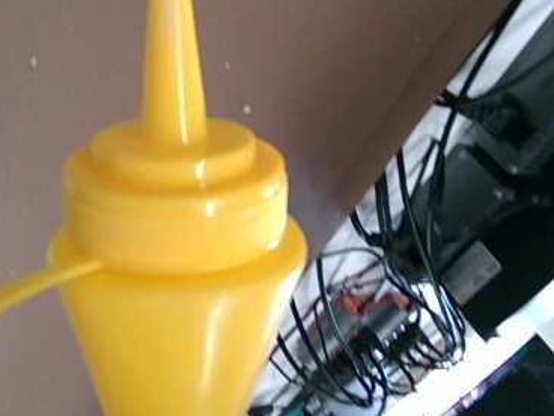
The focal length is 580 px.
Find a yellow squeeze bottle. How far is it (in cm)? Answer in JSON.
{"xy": [175, 196], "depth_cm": 9.5}
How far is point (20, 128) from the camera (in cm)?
28.9
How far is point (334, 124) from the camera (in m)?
0.39
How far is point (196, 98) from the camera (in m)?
0.10
